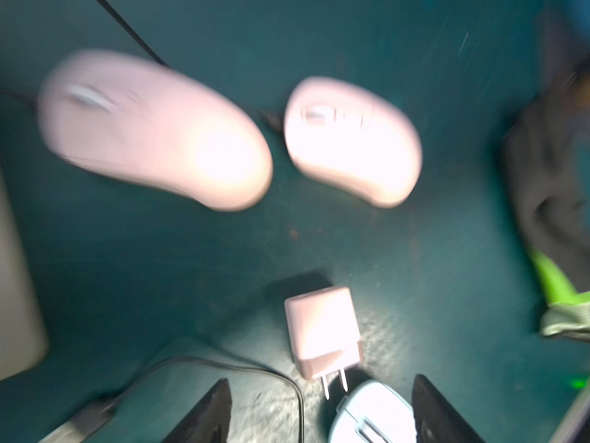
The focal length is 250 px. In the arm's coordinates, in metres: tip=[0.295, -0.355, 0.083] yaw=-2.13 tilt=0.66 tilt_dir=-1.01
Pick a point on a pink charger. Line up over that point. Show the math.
Pink charger: at (324, 333)
Spot straight below the gripper: (293, 344)
Gap right in the image ≈ 0.017 m
Gap up in the image ≈ 0.005 m
Image right, in the arm's axes = (cos(yaw), sin(yaw)) = (cos(-2.13), sin(-2.13)) = (-0.531, -0.848)
Image up, in the arm's axes = (-sin(yaw), cos(yaw)) = (0.848, -0.531)
Move = gap right * image right + gap up * image up = 0.017 * (-0.531, -0.848) + 0.005 * (0.848, -0.531) = (-0.005, -0.017) m
Target = tip + move = (0.295, -0.355) + (-0.005, -0.017) = (0.290, -0.372) m
Length of the move = sqrt((-0.005)^2 + (-0.017)^2) = 0.018 m
Lined up to begin with (within 0.02 m)? 0.018 < 0.02, so yes
